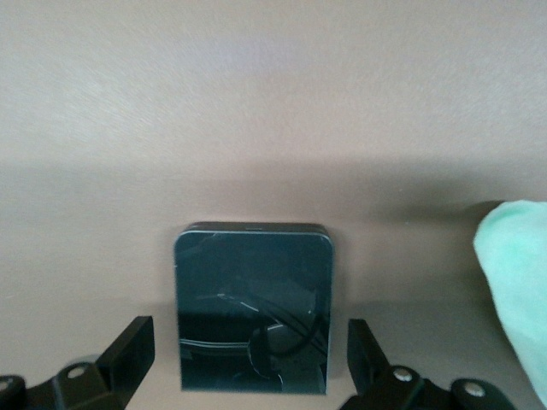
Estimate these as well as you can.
lateral delta fingertips to the plush toy near (516,273)
[A] 10.4 centimetres right
[B] 10.4 centimetres left
[A] 10.4 centimetres right
Measure the gap from the fingertips to the black phone near (253,308).
1.8 centimetres
